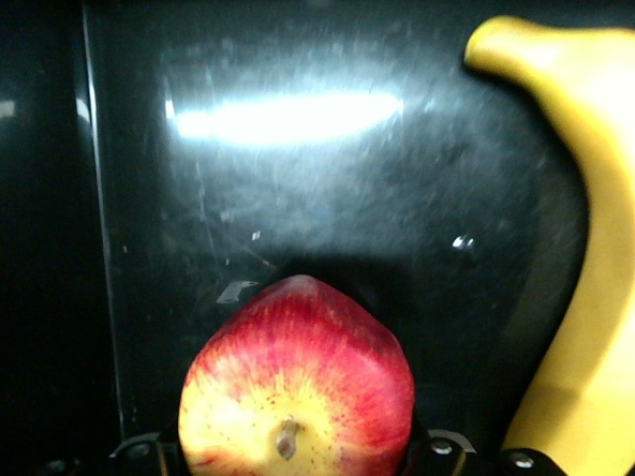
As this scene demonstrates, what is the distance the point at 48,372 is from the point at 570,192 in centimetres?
20.6

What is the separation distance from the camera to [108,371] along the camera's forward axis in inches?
6.84

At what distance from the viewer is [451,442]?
4.34 inches

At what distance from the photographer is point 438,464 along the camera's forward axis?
10.2 centimetres

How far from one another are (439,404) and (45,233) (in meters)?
0.166

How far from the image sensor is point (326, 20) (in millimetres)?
161

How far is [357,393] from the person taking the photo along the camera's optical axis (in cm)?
10.2

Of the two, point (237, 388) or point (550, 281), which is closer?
point (237, 388)

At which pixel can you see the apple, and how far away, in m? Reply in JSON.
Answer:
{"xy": [297, 399], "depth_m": 0.103}

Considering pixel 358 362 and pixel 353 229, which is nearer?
pixel 358 362

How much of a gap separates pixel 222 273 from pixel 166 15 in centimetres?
10.3

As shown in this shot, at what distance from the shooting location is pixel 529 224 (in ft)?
0.547

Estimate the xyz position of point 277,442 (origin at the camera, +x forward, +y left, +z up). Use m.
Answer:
(0.104, 0.010, -0.052)

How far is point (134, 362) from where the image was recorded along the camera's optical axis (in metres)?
0.177

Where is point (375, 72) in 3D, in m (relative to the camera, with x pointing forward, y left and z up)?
(0.163, -0.023, 0.064)

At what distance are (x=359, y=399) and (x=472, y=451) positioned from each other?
0.127ft

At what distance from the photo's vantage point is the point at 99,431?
0.167 m

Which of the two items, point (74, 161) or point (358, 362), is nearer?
point (358, 362)
